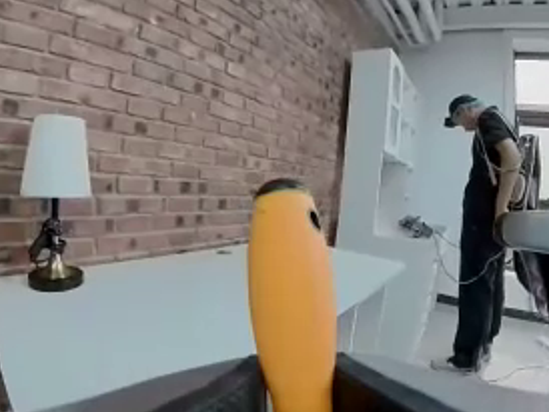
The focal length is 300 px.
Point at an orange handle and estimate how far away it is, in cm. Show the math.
Pixel: (289, 323)
Edges: (256, 347), (338, 336)
Span in pixels = sqrt((338 - 256)**2 + (347 - 336)**2) = 83 px
Physical span ~ 2.6 cm
Distance from the camera = focal length * physical span / span in pixels = 300 * 2.6 / 83 = 9.4 cm
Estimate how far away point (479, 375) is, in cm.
146.2
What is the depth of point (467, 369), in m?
1.486
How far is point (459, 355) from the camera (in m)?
1.521
